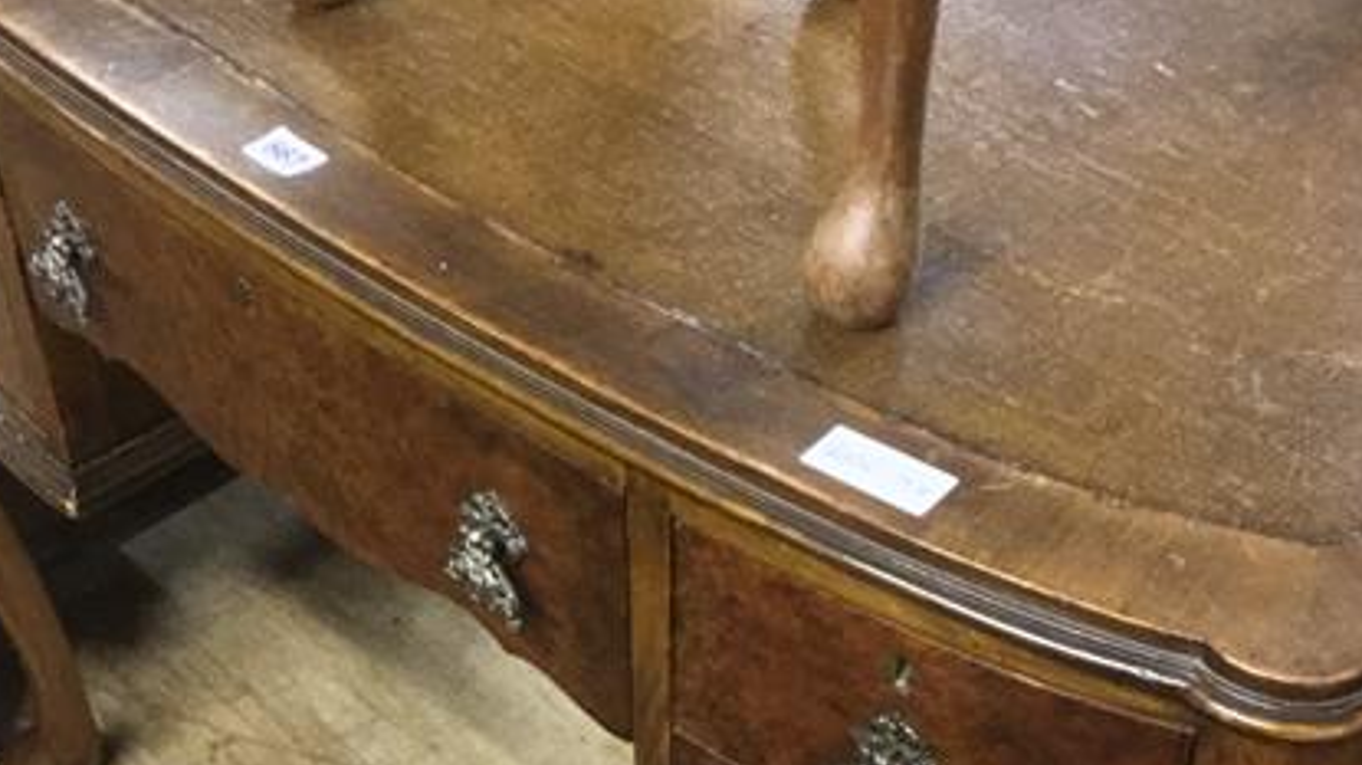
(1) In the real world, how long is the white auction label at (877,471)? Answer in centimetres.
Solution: Somewhere around 6 centimeters.
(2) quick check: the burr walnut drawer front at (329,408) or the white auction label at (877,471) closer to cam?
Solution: Should be the white auction label.
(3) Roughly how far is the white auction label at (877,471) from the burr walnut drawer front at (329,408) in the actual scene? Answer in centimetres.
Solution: About 36 centimeters.
